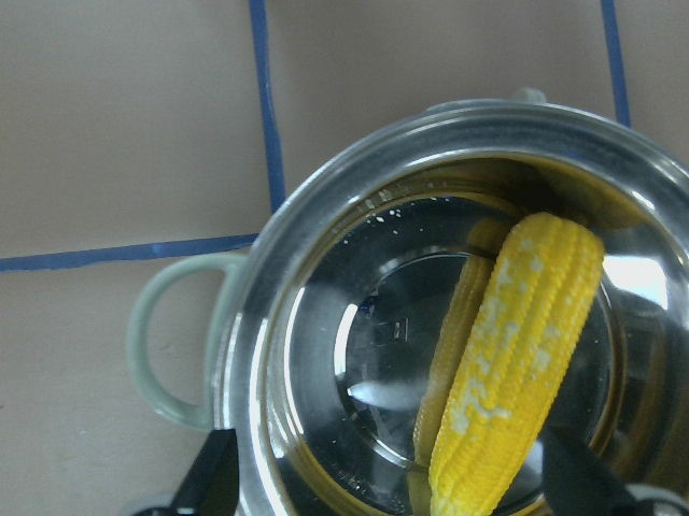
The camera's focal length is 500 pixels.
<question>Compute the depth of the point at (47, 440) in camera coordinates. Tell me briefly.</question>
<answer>Approximately 31.2cm.</answer>
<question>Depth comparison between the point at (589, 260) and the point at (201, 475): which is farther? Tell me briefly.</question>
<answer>It's the point at (589, 260).</answer>
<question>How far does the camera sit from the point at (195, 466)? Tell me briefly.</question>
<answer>Approximately 12.4cm.</answer>
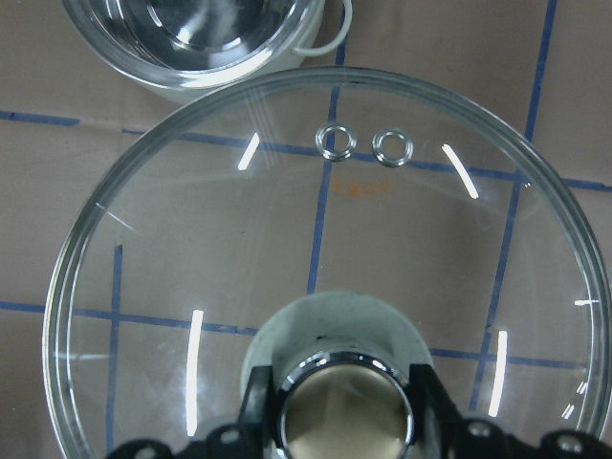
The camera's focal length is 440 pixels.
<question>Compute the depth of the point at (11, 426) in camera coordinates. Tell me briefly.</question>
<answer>Approximately 59.1cm.</answer>
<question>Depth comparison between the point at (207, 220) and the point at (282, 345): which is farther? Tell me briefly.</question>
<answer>It's the point at (207, 220).</answer>
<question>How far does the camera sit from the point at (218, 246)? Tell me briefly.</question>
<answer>Approximately 50.7cm.</answer>
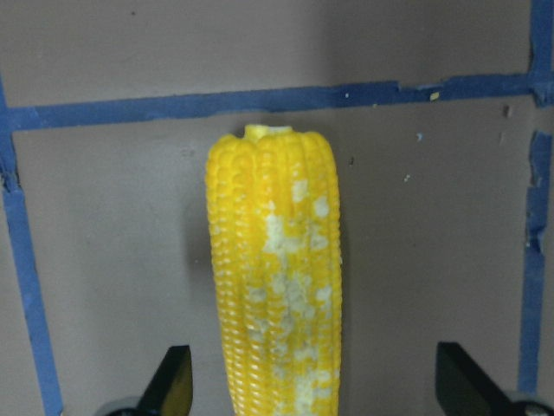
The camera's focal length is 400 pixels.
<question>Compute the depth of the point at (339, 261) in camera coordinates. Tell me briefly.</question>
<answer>Approximately 15.5cm.</answer>
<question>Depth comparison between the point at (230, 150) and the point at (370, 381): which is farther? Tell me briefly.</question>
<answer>It's the point at (370, 381).</answer>
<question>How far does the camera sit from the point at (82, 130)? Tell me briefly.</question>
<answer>Approximately 17.7cm.</answer>
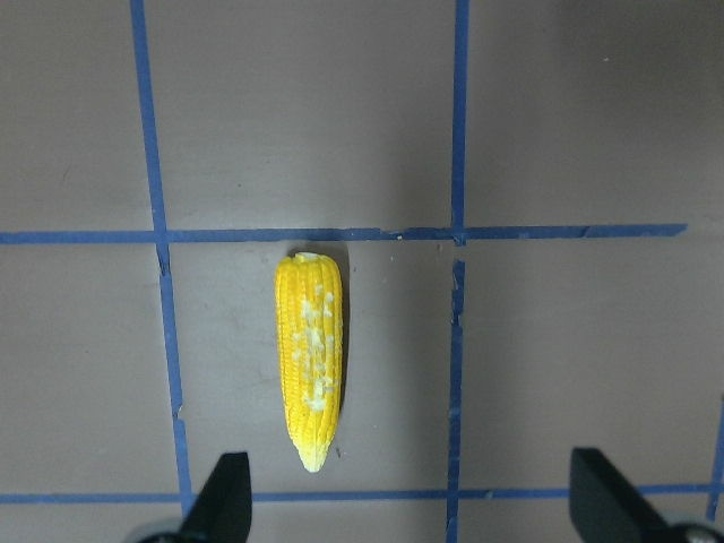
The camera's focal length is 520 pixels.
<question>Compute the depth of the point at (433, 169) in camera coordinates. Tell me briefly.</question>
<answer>Approximately 41.1cm.</answer>
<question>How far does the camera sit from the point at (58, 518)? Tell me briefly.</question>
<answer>Approximately 48.0cm.</answer>
